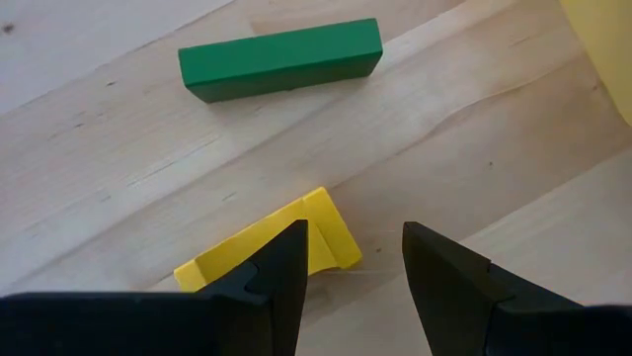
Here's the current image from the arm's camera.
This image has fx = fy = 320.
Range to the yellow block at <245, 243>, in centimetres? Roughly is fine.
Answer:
The yellow block at <245, 243> sits about 12 centimetres away.
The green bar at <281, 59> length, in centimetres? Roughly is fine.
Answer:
8 centimetres.
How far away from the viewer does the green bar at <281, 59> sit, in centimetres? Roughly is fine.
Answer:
Approximately 12 centimetres.
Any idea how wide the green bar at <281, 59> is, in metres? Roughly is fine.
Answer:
Around 0.02 metres across.
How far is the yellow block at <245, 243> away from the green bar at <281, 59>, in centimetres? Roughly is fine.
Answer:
7 centimetres
